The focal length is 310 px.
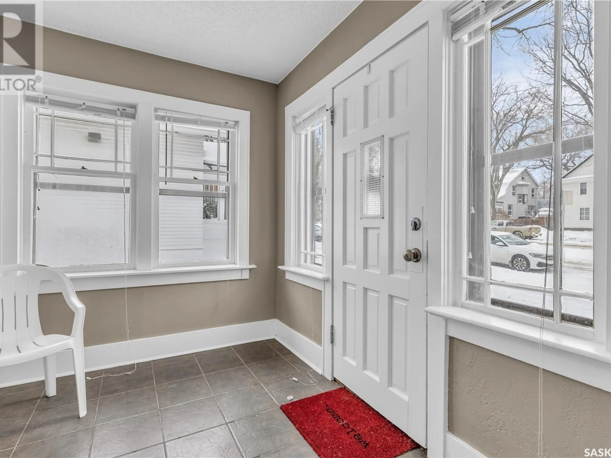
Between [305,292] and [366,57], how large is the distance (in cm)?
186

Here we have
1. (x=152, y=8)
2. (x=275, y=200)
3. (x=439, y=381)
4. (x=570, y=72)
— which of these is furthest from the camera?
(x=275, y=200)

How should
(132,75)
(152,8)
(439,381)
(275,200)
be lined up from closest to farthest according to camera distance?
(439,381), (152,8), (132,75), (275,200)

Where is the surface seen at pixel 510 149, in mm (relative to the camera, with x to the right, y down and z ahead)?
(869, -339, 1327)

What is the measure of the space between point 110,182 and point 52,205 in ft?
1.44

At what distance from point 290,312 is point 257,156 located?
5.21 feet

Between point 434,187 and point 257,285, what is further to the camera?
point 257,285

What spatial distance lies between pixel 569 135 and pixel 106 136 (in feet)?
10.1

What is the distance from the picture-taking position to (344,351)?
2237 mm

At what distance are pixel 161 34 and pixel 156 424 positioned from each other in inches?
107

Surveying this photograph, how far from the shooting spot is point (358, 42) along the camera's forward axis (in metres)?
2.10

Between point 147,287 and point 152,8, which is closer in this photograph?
point 152,8

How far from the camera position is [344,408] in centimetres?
196

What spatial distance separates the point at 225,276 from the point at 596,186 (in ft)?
8.90

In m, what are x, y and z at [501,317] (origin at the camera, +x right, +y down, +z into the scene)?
(0.83, 0.38, 1.33)

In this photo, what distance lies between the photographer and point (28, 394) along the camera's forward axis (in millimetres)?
2143

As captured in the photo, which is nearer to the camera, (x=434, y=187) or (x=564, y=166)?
(x=564, y=166)

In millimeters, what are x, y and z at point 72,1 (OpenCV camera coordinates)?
(-1552, -1515, 2095)

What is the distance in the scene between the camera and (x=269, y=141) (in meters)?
3.25

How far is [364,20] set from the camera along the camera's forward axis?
2.05 m

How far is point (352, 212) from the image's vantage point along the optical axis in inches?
84.8

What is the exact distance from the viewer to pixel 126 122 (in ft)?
8.89

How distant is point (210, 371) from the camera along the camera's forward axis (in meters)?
2.48
